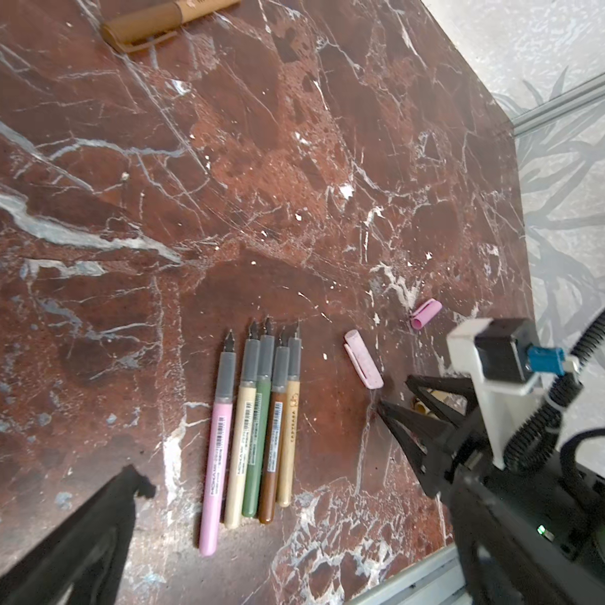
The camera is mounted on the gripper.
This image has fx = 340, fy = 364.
> How far apart sideways are the gripper tips and the pink pen at <224, 402>, and in what direction? I need it in centimeters.
It comes to 4.1 cm left.
> how far from the brown pen at <275, 419> are the gripper tips right now
I need it in centimeters.
Around 14.6 cm to the brown pen at <275, 419>.
> Robot, how far forward along the tool axis is the pink pen at <224, 402> from your fingertips? I need it in centimeters.
10.6 cm from the fingertips.
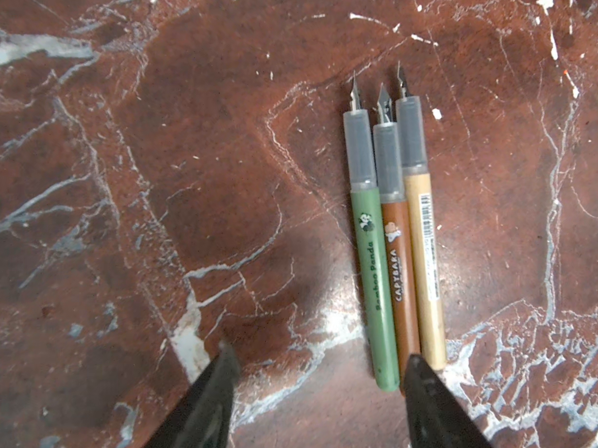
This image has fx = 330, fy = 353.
> How far apart sideways are the gripper tips and the brown pen at <395, 215>, and in what direction? I need it in centimeters.
It comes to 3.4 cm right.
> Robot, how far forward along the tool axis is the brown pen at <395, 215> from your fingertips? I need it in centimeters.
5.5 cm from the fingertips.
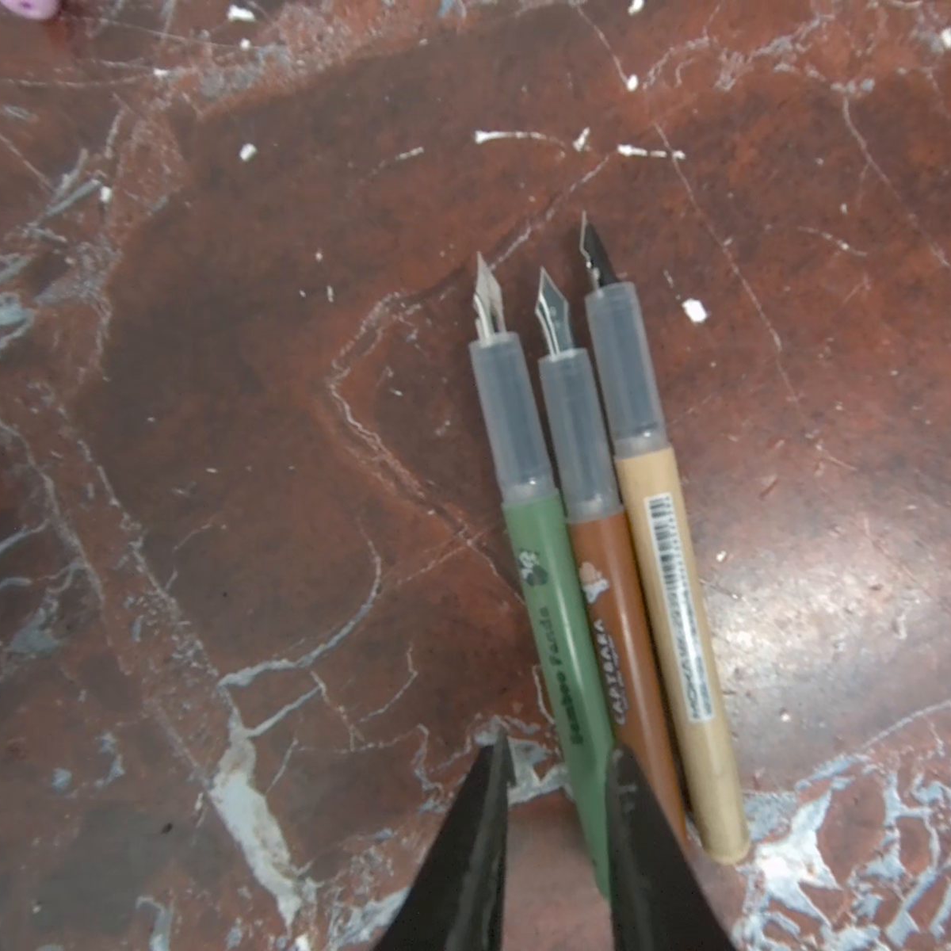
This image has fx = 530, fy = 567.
> How far apart sideways are the gripper tips and the brown pen at <587, 480>, and in what direction? I need it in centimeters.
It comes to 0.7 cm right.
> Robot, how far forward along the tool axis is the brown pen at <587, 480> from your fingertips? I need it in centimeters.
3.2 cm from the fingertips.
